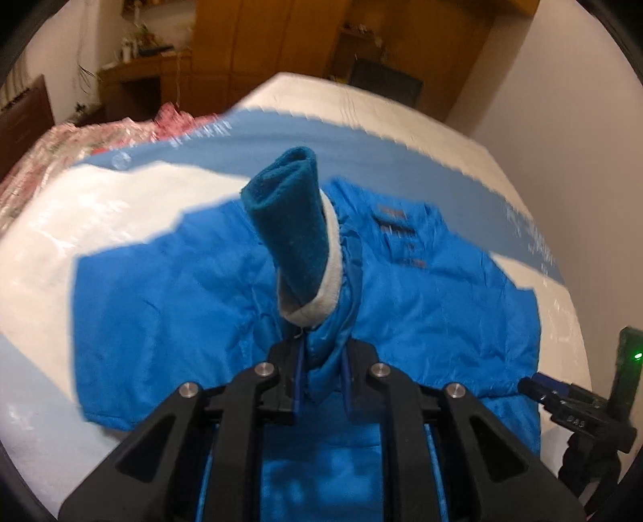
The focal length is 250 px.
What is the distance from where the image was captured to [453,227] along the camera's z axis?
1.337ft

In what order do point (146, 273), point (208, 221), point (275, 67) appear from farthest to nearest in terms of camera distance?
point (275, 67), point (208, 221), point (146, 273)

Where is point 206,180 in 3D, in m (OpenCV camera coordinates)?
(-0.168, -0.122, 0.316)

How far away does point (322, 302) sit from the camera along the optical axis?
9.0 centimetres

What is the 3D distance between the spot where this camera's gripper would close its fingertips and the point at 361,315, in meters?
0.112

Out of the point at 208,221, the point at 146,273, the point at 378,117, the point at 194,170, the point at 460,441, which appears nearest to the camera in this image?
the point at 460,441

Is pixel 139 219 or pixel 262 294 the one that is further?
pixel 139 219

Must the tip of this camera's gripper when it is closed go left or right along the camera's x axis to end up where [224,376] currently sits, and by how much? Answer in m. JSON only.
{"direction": "left", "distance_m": 0.076}

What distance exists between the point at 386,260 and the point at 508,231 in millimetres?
450

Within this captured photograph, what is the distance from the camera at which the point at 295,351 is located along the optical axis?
0.283ft

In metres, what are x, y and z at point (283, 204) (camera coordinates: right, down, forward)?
(-0.010, -0.016, 0.062)

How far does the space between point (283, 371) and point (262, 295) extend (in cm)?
13.4

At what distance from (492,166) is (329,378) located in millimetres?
1100

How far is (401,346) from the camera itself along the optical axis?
22.8 cm

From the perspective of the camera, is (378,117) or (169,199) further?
(378,117)

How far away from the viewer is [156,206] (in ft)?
0.886

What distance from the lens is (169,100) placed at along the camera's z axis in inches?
60.88

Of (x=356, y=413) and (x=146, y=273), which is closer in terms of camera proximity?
(x=356, y=413)

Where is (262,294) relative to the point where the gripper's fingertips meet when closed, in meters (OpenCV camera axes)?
(-0.051, -0.010, 0.076)

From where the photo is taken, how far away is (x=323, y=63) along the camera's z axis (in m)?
1.437

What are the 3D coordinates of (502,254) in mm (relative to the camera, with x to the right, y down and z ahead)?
(381, -22, 417)

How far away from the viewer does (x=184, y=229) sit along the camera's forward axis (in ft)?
0.750

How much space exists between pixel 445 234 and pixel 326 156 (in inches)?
9.85

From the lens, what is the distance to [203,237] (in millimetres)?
230

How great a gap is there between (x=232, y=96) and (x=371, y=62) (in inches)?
47.05

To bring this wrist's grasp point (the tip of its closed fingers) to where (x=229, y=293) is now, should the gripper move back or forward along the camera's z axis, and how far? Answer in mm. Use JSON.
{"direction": "forward", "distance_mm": 76}

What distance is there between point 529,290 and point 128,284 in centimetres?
58.3
